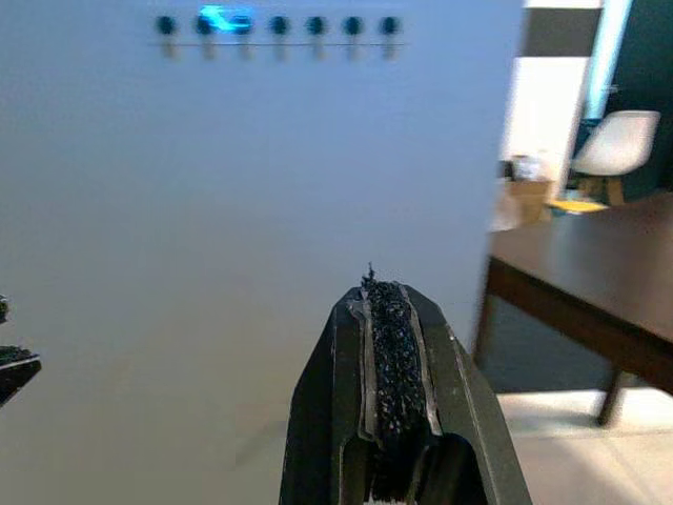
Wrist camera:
**From this vantage point, how far off is the point at <584, 229>?**
Approximately 85.8 cm

**Looking at this photo, what's the depth of the point at <318, 467>?**
Approximately 6.3 cm

**what is distance of the point at <624, 248> to the camera**
Approximately 81.4 cm

**Find the distance between the point at <376, 86> and the camera.**
Approximately 43.9 cm

**closest to cam between the point at <383, 23> and the point at <569, 226>?**
The point at <383, 23>

